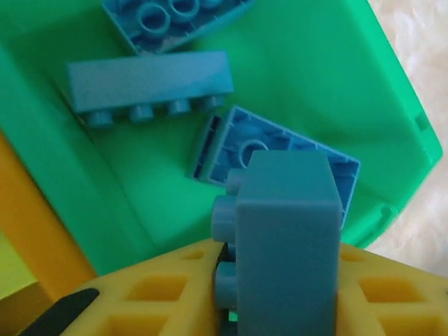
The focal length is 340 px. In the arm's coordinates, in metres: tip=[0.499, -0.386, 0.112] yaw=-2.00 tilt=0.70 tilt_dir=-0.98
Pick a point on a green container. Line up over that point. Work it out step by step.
Green container: pixel (345, 43)
Going straight down, the gripper lands at: (204, 218)
Offset right in the picture ≈ 0.038 m
Offset up in the picture ≈ 0.073 m
Picture right, in the arm's axes = (cos(yaw), sin(yaw)) = (cos(-2.00), sin(-2.00)) = (-0.416, -0.909)
Picture up, in the arm's axes = (-sin(yaw), cos(yaw)) = (0.909, -0.416)
Move = offset right × picture right + offset up × picture up = 0.038 × (-0.416, -0.909) + 0.073 × (0.909, -0.416) = (0.051, -0.065) m
Target = tip + move = (0.499, -0.386) + (0.051, -0.065) = (0.550, -0.451) m
Length of the move = √(0.051² + (-0.065)²) = 0.083 m
Lined up to begin with (within 0.02 m)? 0.083 ≥ 0.02, so no
